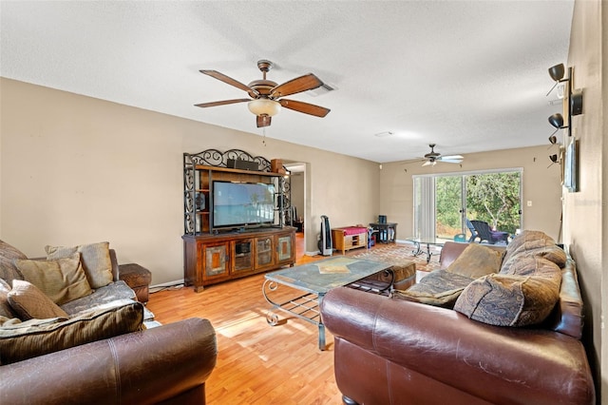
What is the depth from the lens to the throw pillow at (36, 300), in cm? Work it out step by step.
Edge pixels: (13, 280), (57, 317)
Physical size across the view ≈ 31.0 cm
Size in the image = √((57 - 13)² + (317 - 280)²) = 57 px
Focal length ≈ 270 px
Distance from the camera = focal length × physical size / size in the image = 270 × 31.0 / 57 = 146.8 cm
